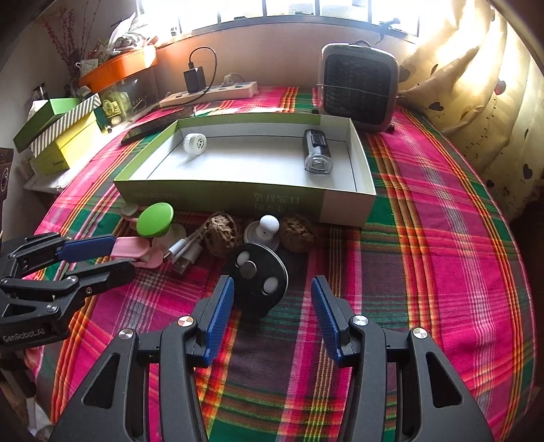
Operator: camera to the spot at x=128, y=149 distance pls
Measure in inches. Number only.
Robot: 12
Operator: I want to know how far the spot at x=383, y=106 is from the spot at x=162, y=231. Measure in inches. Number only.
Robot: 12
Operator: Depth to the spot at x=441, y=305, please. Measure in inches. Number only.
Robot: 4
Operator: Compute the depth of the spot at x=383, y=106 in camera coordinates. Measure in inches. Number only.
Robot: 9
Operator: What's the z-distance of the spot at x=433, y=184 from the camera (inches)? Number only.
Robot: 8
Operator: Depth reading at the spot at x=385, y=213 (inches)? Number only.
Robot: 7
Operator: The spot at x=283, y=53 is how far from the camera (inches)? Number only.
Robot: 16
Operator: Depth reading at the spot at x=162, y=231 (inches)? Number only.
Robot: 5
